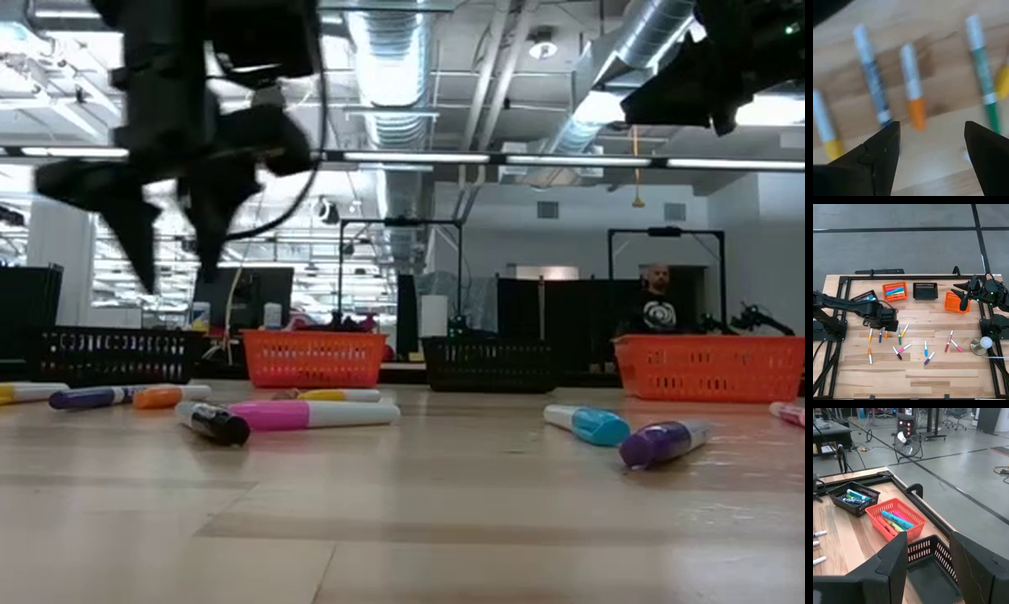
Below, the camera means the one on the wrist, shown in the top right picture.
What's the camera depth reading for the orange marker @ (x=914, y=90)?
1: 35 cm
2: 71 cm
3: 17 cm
3
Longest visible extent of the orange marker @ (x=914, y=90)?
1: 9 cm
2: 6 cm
1
